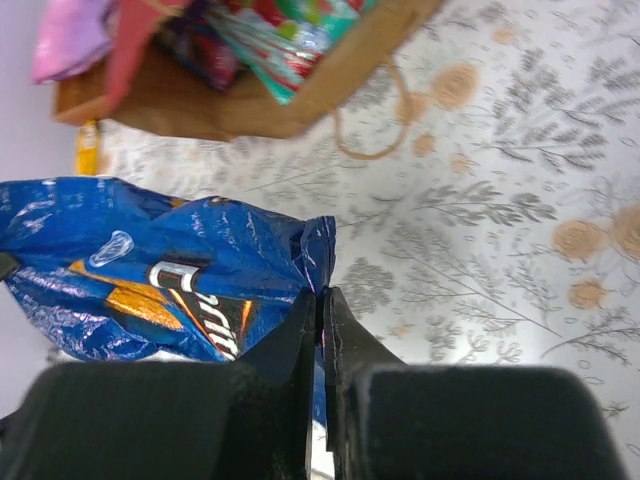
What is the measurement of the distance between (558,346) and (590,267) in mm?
60

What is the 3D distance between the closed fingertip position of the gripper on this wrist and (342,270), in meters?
0.238

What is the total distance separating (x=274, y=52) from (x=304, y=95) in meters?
0.053

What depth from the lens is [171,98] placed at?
1.337 ft

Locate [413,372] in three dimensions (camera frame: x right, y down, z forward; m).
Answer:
(0.008, 0.011, 0.033)

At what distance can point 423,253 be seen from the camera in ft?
1.116

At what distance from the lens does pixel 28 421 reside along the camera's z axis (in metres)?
0.031

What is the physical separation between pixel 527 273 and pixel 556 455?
296mm

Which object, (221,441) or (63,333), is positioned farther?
(63,333)

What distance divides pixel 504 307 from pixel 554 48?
0.655 feet

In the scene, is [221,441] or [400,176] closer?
[221,441]

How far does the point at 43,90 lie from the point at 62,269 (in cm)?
67.2

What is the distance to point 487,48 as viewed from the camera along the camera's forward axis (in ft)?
1.051

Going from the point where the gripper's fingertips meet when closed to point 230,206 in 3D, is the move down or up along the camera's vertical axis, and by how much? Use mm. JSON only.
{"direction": "up", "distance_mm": 36}

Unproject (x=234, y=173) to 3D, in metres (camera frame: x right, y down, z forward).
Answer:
(-0.111, -0.089, 0.488)

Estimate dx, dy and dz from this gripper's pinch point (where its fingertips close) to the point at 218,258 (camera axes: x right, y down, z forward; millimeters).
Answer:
(-50, -12, 39)

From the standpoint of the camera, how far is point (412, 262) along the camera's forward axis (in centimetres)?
34.5

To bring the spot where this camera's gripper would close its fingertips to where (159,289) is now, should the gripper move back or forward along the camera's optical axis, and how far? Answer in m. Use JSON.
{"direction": "forward", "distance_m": 0.056}

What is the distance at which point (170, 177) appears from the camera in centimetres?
56.7

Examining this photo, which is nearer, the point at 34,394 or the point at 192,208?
the point at 34,394

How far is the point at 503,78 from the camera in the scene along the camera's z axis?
0.311 m

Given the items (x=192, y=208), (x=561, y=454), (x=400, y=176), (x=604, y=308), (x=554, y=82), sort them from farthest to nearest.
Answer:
1. (x=400, y=176)
2. (x=554, y=82)
3. (x=604, y=308)
4. (x=192, y=208)
5. (x=561, y=454)

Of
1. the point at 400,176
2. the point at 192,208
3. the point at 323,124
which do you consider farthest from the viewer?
the point at 323,124

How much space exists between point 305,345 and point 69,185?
24.1cm

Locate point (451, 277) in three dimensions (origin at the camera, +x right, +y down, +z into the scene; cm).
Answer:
(10.6, 2.7, 32.5)

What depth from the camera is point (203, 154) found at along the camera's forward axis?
527 millimetres

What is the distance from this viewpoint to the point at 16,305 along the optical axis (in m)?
0.723
